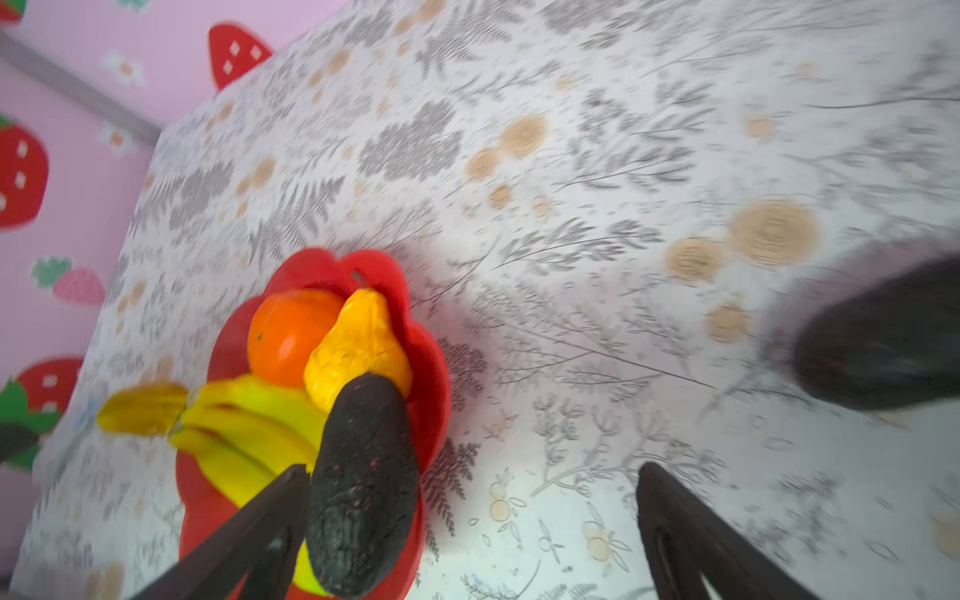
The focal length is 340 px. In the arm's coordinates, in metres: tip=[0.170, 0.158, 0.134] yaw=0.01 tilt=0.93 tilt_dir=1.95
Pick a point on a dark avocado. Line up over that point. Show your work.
Dark avocado: pixel (365, 482)
Going straight down, the gripper lands at: (563, 455)
Error right in the picture: about -0.069 m
Error up in the picture: about -0.006 m
Picture right, in the arm's axes = (cos(yaw), sin(yaw)) = (cos(0.01), sin(0.01)) = (1.000, 0.010)
Picture up, in the arm's axes = (-sin(yaw), cos(yaw)) = (-0.010, 1.000)
Move = error right * picture right + error up * picture up = -0.069 * (1.000, 0.010) + (-0.006) * (-0.010, 1.000) = (-0.069, -0.007) m
New position = tip + move = (0.170, 0.158) + (-0.069, -0.007) = (0.101, 0.151) m
Distance to move = sqrt((-0.069)^2 + (-0.007)^2) = 0.069 m
Lined up before moving (within 0.02 m)? 0.069 >= 0.02, so no
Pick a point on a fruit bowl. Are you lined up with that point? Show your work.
Fruit bowl: pixel (311, 269)
Going straight down, the gripper lands at: (563, 455)
Error right in the picture: about -0.189 m
Error up in the picture: about 0.134 m
Picture right, in the arm's axes = (cos(yaw), sin(yaw)) = (cos(0.01), sin(0.01)) = (1.000, 0.010)
Picture up, in the arm's axes = (-sin(yaw), cos(yaw)) = (-0.010, 1.000)
Move = error right * picture right + error up * picture up = -0.189 * (1.000, 0.010) + 0.134 * (-0.010, 1.000) = (-0.190, 0.132) m
New position = tip + move = (0.170, 0.158) + (-0.190, 0.132) = (-0.020, 0.290) m
Distance to move = sqrt((-0.190)^2 + 0.132^2) = 0.231 m
Lined up (within 0.02 m)? 0.231 >= 0.02, so no
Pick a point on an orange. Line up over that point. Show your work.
Orange: pixel (295, 317)
Going straight down, the gripper lands at: (563, 455)
Error right in the picture: about -0.165 m
Error up in the picture: about 0.085 m
Picture right, in the arm's axes = (cos(yaw), sin(yaw)) = (cos(0.01), sin(0.01)) = (1.000, 0.010)
Picture up, in the arm's axes = (-sin(yaw), cos(yaw)) = (-0.010, 1.000)
Move = error right * picture right + error up * picture up = -0.165 * (1.000, 0.010) + 0.085 * (-0.010, 1.000) = (-0.166, 0.083) m
New position = tip + move = (0.170, 0.158) + (-0.166, 0.083) = (0.004, 0.241) m
Distance to move = sqrt((-0.166)^2 + 0.083^2) = 0.186 m
Lined up before moving (within 0.02 m)? 0.186 >= 0.02, so no
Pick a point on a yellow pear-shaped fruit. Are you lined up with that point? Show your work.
Yellow pear-shaped fruit: pixel (358, 348)
Going straight down, the gripper lands at: (563, 455)
Error right in the picture: about -0.107 m
Error up in the picture: about 0.059 m
Picture right, in the arm's axes = (cos(yaw), sin(yaw)) = (cos(0.01), sin(0.01)) = (1.000, 0.010)
Picture up, in the arm's axes = (-sin(yaw), cos(yaw)) = (-0.010, 1.000)
Move = error right * picture right + error up * picture up = -0.107 * (1.000, 0.010) + 0.059 * (-0.010, 1.000) = (-0.108, 0.058) m
New position = tip + move = (0.170, 0.158) + (-0.108, 0.058) = (0.062, 0.216) m
Distance to move = sqrt((-0.108)^2 + 0.058^2) = 0.123 m
Lined up (within 0.02 m)? 0.123 >= 0.02, so no
